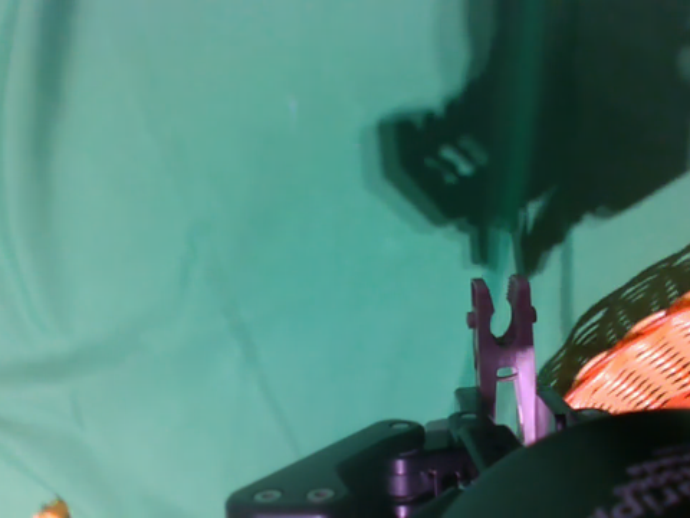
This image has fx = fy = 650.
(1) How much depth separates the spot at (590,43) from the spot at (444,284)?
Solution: roughly 1.8 in
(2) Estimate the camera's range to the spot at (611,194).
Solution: roughly 11.2 in
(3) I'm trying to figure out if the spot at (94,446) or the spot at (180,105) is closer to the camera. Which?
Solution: the spot at (180,105)
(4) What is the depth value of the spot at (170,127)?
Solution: roughly 11.3 in
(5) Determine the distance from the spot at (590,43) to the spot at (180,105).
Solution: roughly 6.8 in
